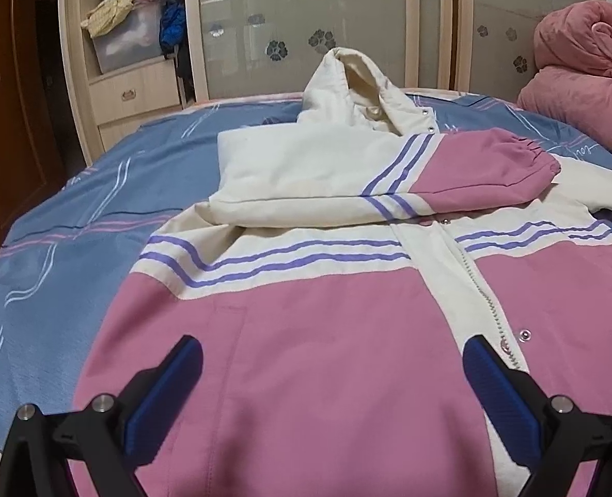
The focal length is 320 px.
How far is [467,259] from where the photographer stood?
243 millimetres

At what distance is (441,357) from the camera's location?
0.168 meters

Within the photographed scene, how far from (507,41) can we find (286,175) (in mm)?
1246

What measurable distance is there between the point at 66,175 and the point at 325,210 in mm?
2454

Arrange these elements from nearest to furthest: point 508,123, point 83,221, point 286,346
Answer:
point 286,346, point 83,221, point 508,123

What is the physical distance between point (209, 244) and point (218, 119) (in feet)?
1.877

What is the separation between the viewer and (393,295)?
21.1cm

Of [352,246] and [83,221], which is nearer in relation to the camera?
[352,246]

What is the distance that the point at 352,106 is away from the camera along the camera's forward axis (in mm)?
501

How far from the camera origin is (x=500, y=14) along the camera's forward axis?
2.630 ft

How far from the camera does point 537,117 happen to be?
0.690 meters

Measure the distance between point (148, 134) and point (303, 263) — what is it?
688 mm

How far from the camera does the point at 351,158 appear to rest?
363 millimetres

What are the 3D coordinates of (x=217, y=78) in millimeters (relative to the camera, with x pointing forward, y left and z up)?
(1003, 333, 612)

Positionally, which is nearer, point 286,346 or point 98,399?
point 98,399

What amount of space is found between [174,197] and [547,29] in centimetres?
117.8

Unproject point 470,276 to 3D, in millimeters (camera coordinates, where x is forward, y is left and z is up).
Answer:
(225, -129, -22)

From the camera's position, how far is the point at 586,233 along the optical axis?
258 millimetres

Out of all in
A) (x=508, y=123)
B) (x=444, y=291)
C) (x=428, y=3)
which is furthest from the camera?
(x=428, y=3)

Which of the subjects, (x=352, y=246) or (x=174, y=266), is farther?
(x=352, y=246)

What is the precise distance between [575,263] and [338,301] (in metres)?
0.221

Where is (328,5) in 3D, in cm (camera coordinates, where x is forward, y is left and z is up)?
(85.2, -5.8, 83.4)

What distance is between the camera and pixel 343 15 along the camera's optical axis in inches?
34.49
